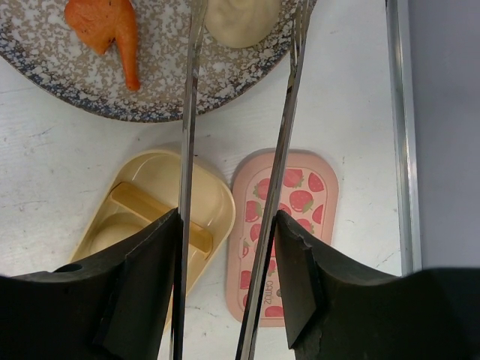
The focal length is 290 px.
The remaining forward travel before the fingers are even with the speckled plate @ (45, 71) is 12.6 cm.
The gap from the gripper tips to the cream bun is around 14.7 cm.
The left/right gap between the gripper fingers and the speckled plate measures 14.5 cm left.
